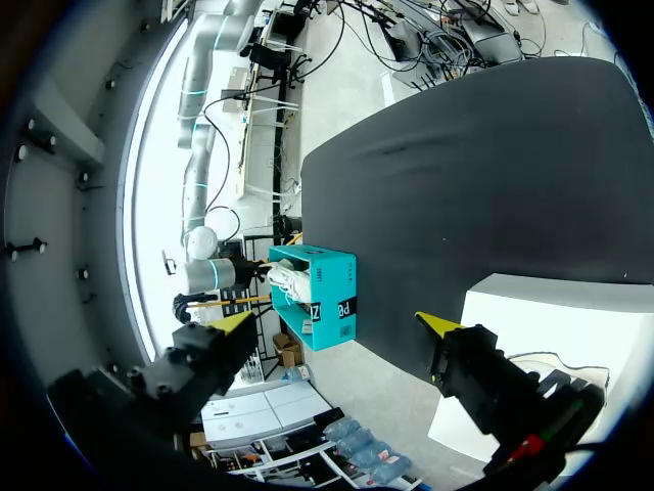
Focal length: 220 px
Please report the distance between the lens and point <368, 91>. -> 159.6 centimetres, roughly.
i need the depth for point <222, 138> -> It's roughly 282.5 centimetres from the lens.
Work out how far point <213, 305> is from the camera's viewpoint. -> Looks like 236.4 centimetres.
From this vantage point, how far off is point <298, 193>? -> It's 286.2 centimetres away.
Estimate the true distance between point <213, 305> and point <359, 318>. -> About 246.2 centimetres apart.
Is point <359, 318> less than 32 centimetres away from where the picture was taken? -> No
